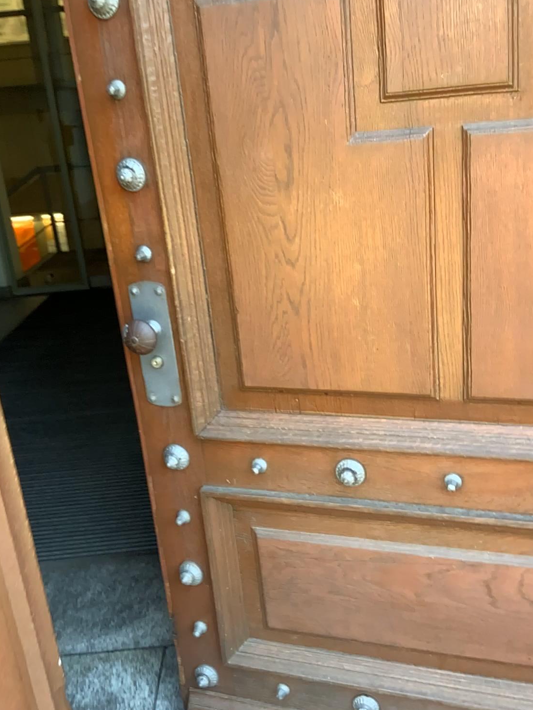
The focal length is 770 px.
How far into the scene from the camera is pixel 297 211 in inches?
55.3

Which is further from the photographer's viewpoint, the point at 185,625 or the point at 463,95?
the point at 185,625

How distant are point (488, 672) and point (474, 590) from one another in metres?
0.21

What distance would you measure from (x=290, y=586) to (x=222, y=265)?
73 cm

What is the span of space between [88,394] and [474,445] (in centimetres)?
320

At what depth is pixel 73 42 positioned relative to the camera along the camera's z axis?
4.72 ft

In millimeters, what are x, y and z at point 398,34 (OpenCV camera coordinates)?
(210, -510, 1231)

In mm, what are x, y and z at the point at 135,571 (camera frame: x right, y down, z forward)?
(-447, 739, 2649)

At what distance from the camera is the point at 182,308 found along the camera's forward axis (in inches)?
61.1

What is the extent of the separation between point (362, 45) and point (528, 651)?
3.94ft

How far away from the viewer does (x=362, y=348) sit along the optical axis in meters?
1.45

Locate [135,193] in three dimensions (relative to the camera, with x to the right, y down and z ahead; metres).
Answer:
(-0.25, -0.31, 1.50)

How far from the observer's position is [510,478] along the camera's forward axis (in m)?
1.42

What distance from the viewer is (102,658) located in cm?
223

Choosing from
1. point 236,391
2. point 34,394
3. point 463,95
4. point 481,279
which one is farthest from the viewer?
point 34,394

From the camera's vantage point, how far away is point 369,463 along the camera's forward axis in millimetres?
1516

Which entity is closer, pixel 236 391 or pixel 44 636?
pixel 44 636

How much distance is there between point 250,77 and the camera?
135 centimetres

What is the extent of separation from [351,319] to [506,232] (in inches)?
12.5

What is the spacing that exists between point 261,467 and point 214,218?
0.53 metres

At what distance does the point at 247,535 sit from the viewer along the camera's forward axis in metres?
1.73

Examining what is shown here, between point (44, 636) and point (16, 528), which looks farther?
point (44, 636)

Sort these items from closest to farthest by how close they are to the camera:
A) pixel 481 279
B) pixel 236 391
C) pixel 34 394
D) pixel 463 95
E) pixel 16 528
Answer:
1. pixel 16 528
2. pixel 463 95
3. pixel 481 279
4. pixel 236 391
5. pixel 34 394
